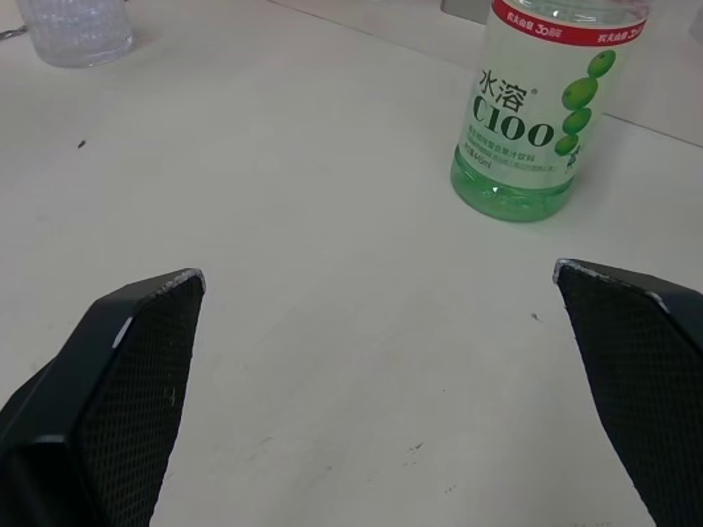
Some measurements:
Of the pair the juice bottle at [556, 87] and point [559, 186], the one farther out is point [559, 186].
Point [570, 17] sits 197 mm from the camera.
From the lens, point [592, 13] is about 195 mm away.
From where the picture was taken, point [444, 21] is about 422 mm away.
